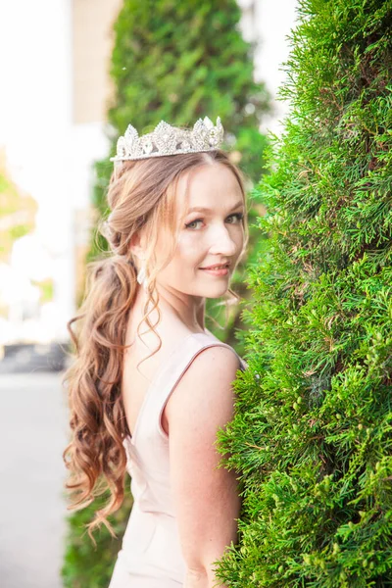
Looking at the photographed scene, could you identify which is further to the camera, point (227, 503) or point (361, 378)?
point (227, 503)

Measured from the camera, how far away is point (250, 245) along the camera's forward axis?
3826 mm

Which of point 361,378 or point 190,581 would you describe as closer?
point 361,378

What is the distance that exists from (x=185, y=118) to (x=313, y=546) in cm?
296

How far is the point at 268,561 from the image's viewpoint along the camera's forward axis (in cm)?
133

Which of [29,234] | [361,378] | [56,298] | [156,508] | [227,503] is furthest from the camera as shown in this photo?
[29,234]

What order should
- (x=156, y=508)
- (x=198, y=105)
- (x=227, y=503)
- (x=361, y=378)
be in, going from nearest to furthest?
(x=361, y=378) < (x=227, y=503) < (x=156, y=508) < (x=198, y=105)

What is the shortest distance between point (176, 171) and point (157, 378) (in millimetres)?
546

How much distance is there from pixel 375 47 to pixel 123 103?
293 centimetres

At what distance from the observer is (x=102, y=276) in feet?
7.07

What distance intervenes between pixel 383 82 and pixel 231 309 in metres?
2.43

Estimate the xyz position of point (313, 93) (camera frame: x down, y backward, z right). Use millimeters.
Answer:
(-413, -1363, 241)

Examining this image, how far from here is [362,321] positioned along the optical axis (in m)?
1.28

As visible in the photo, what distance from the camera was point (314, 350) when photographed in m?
1.33

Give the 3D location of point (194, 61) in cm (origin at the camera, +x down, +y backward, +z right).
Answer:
(-136, -385, -1)

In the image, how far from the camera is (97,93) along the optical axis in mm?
16797

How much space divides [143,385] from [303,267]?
0.64 metres

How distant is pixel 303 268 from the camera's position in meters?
1.41

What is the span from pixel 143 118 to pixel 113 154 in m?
0.32

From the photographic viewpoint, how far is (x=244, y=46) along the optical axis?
386 centimetres

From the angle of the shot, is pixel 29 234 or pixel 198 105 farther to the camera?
pixel 29 234

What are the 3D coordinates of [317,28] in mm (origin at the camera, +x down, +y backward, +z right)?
(-537, -1340, 245)

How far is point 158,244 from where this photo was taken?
177 cm
